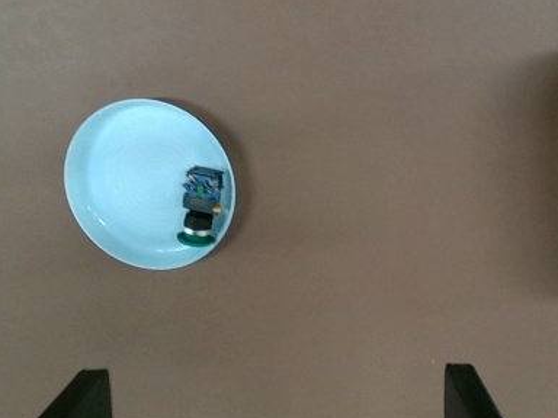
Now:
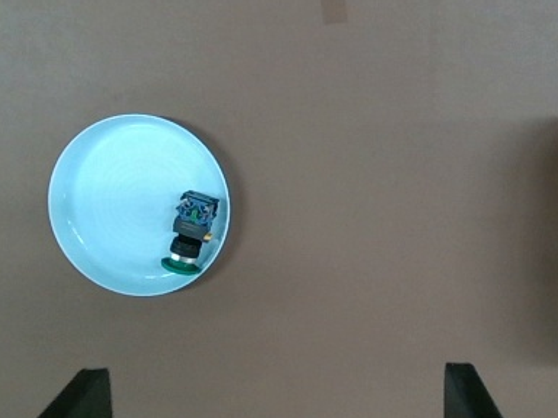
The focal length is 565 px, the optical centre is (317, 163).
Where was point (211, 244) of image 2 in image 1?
[222, 215]
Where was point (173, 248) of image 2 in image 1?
[186, 223]
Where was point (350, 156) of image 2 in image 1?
[345, 115]
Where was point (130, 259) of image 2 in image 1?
[149, 235]
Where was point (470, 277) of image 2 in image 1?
[477, 222]
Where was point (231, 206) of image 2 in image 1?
[236, 177]
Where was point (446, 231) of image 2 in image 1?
[449, 179]
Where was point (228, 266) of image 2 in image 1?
[242, 233]
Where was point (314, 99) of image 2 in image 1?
[302, 62]
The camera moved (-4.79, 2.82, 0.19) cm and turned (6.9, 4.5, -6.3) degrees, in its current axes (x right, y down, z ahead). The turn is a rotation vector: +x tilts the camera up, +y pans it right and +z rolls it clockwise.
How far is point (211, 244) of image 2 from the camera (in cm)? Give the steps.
Match in image 1: (222, 215)
Lens distortion: small
Corrected for the turn = (222, 215) rotated by (-6.9, -4.5, 6.3) degrees = (164, 272)
Disparity in x = 164 − 211 = -47 px
Pixels from centre = 164 − 317 = -153 px
Depth = (focal length × move right − pixels from centre × move ahead) / disparity = (565 × (-4.79) − (-153) × 0.19) / (-47) = (-2706.35 − (-29.07)) / (-47) = -2677.28 / (-47) = 57.0 cm
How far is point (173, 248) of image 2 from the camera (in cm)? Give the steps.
Match in image 1: (186, 223)
Lens distortion: small
Corrected for the turn = (186, 223) rotated by (-6.9, -4.5, 6.3) degrees = (125, 277)
Disparity in x = 125 − 173 = -48 px
Pixels from centre = 125 − 317 = -192 px
Depth = (focal length × move right − pixels from centre × move ahead) / disparity = (565 × (-4.79) − (-192) × 0.19) / (-48) = (-2706.35 − (-36.48)) / (-48) = -2669.87 / (-48) = 55.6 cm
